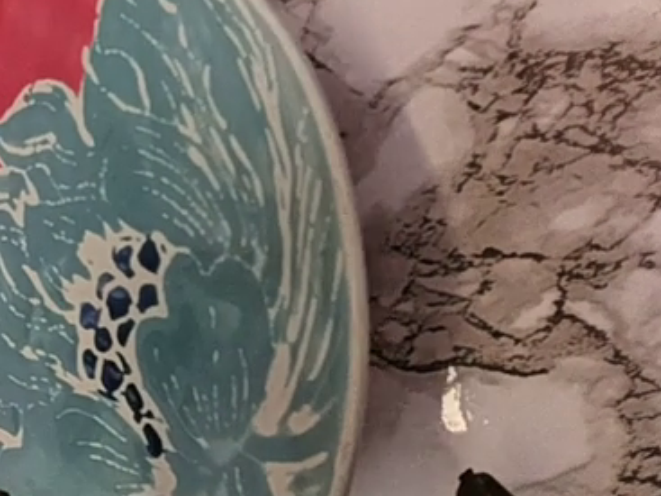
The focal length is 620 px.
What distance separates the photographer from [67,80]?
0.518 feet

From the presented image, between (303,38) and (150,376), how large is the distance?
3.61 inches

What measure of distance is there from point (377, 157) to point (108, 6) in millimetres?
82

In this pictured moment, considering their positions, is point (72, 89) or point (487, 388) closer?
point (487, 388)

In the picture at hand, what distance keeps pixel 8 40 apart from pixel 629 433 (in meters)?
0.195

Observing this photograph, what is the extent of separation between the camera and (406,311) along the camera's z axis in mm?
135

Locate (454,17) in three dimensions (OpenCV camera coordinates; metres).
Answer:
(0.030, -0.053, 0.137)

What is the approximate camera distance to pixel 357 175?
142 millimetres

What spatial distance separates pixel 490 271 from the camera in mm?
129

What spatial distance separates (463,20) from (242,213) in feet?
0.222

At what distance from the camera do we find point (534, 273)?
0.126m

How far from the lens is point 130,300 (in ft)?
0.488

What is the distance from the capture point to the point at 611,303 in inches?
4.72

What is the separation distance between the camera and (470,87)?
0.134 metres

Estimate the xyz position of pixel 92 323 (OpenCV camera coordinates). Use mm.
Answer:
(-61, 20, 153)

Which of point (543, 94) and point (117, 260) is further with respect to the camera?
point (117, 260)

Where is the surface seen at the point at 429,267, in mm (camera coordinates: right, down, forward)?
(21, 4, 134)

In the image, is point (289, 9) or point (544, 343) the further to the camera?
point (289, 9)

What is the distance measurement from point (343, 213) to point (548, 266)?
0.153 ft

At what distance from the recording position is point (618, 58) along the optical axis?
12.3 cm

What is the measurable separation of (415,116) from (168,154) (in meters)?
0.059
